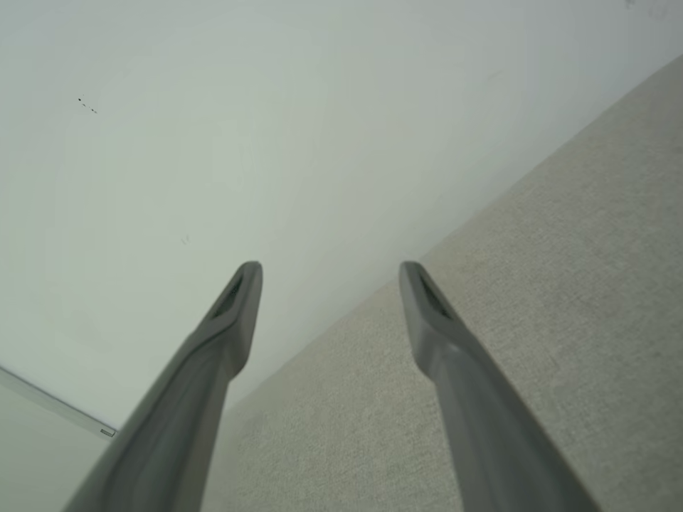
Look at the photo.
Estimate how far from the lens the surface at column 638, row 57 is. ~48.2 cm
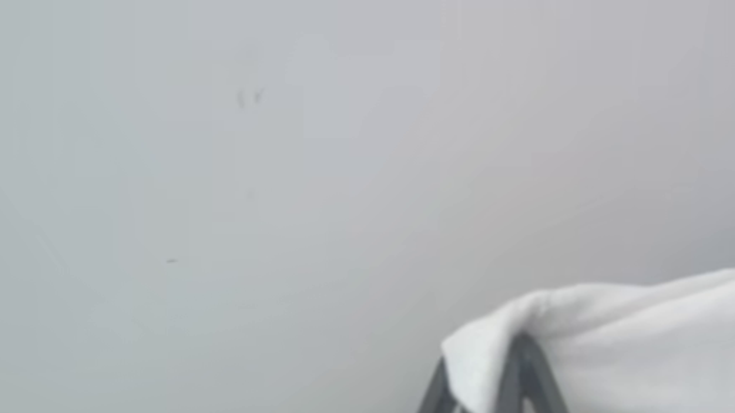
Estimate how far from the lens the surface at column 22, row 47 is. ~51.4 cm
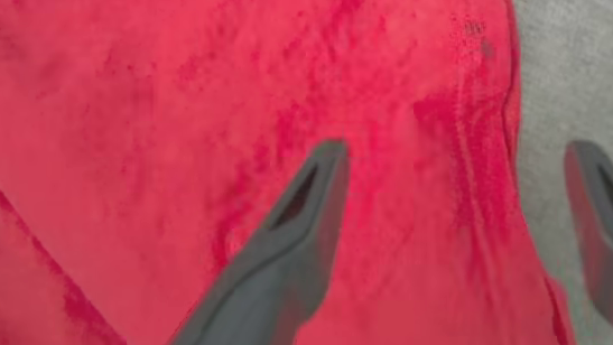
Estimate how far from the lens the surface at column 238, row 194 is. ~20.3 cm
